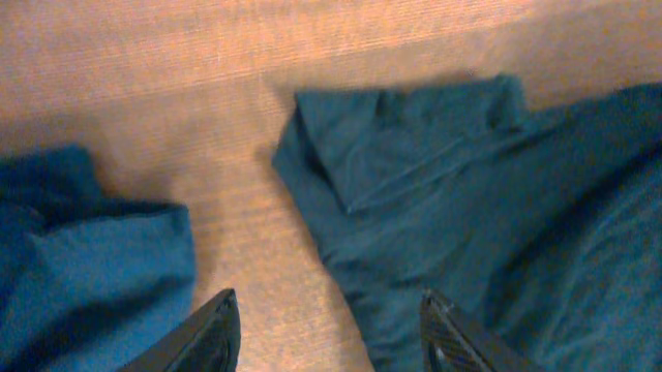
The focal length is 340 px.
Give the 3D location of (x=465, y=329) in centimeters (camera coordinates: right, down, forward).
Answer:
(2.7, 2.9, 6.8)

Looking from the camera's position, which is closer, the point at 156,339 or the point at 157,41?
the point at 156,339

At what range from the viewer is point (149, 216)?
6.84 inches

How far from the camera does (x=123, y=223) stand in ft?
0.560

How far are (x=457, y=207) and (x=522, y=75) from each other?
0.104 meters

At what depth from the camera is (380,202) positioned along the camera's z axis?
21.2cm

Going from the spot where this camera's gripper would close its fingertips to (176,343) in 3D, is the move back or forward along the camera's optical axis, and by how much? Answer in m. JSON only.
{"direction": "back", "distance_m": 0.031}

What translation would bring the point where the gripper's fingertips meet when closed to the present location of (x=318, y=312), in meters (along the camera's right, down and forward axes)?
(-0.007, 0.042, 0.107)

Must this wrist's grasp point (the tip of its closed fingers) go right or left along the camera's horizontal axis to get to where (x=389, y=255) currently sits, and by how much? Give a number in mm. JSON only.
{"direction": "right", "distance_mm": 36}

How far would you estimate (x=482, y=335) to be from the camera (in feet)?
0.215

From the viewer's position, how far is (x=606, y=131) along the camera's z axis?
227 mm

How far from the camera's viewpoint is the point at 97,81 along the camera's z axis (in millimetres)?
208

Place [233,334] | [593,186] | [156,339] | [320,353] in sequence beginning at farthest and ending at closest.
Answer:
[593,186] > [320,353] > [156,339] > [233,334]

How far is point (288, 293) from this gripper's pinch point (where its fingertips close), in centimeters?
11.4

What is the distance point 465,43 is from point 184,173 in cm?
20.5

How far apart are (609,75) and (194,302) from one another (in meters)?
0.316

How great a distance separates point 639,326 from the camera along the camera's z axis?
214 millimetres

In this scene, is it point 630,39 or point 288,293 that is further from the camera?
point 630,39

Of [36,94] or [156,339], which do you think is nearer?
[156,339]

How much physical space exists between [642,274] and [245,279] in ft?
0.840

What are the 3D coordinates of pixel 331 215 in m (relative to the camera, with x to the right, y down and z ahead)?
(0.000, 0.018, 0.206)

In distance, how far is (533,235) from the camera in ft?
0.703

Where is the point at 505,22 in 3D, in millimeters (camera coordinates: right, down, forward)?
(122, -116, 234)

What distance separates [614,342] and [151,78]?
33.9cm

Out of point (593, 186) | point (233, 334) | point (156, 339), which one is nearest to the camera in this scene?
point (233, 334)

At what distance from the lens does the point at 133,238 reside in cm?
17.3

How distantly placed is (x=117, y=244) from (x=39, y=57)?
137 mm
